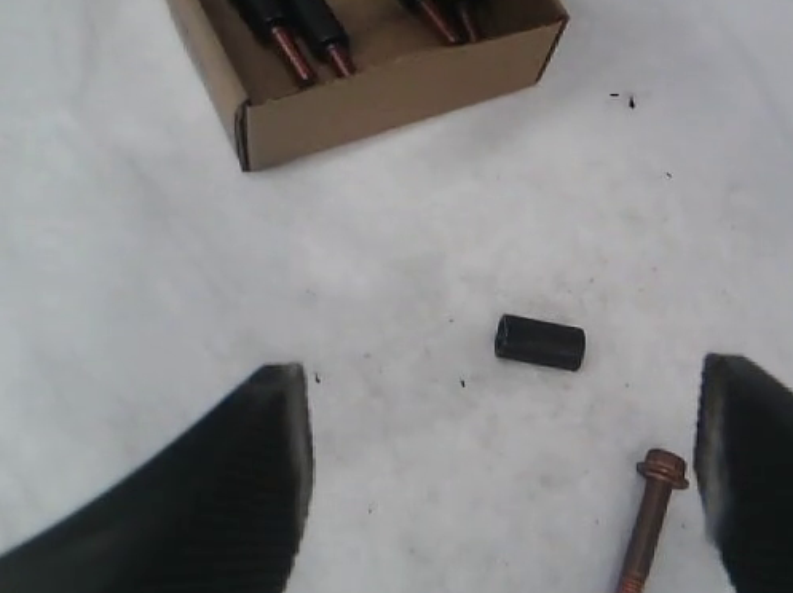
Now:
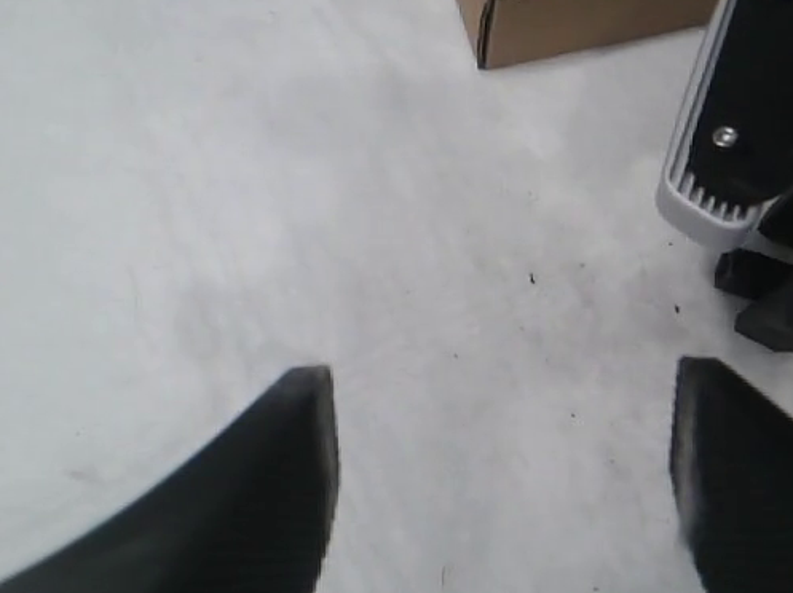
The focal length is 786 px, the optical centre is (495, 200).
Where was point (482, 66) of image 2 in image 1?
[247, 169]
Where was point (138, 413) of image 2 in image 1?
out of view
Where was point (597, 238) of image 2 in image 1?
[381, 326]
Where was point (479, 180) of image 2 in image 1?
[254, 286]
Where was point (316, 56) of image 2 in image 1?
[62, 178]
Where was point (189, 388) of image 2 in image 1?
out of view
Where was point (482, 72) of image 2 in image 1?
[248, 174]
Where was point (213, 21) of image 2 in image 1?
out of view
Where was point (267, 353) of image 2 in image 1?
[25, 510]
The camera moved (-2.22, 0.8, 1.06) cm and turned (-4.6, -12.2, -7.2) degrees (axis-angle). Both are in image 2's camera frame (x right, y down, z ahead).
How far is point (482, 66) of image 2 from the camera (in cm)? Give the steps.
In image 1: (247, 169)
Lens distortion: small
Without the rotation = (247, 169) rotated by (4.6, 12.2, 7.2) degrees = (430, 88)
Shift in x = 430 − 482 = -52 px
Pixels from centre = 430 − 495 = -65 px
Depth = (focal length × move right − pixels from centre × move ahead) ÷ shift = (786 × (-2.22) − (-65) × 1.06) ÷ (-52) = (-1744.92 − (-68.9)) ÷ (-52) = -1676.02 ÷ (-52) = 32.2 cm
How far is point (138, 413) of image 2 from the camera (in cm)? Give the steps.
In image 1: out of view, so can't triangulate
Depth ≈ 26.4 cm
